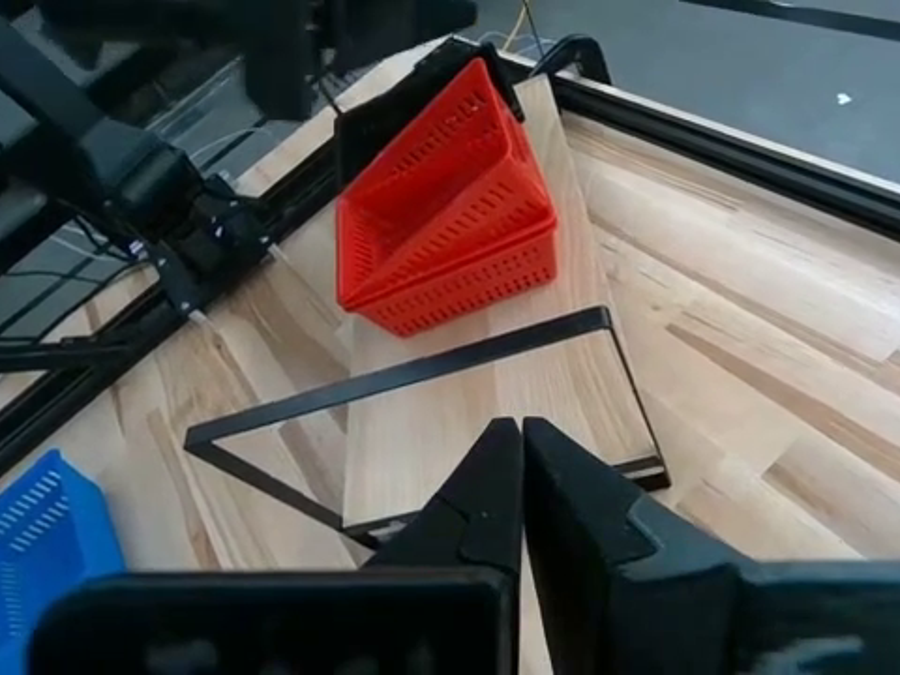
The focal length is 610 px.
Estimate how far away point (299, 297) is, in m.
0.603
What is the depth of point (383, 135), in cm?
55.7
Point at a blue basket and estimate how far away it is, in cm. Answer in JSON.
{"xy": [38, 544], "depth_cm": 53.1}
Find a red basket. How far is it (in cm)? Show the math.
Pixel: (464, 158)
Edges: (399, 135), (468, 309)
Span in the image = √((468 − 399)² + (309 − 135)²) = 187 px
Real span ≈ 13.6 cm
Distance from the camera = focal length × real span / span in the image = 610 × 13.6 / 187 = 44.4 cm
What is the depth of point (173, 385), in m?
0.602
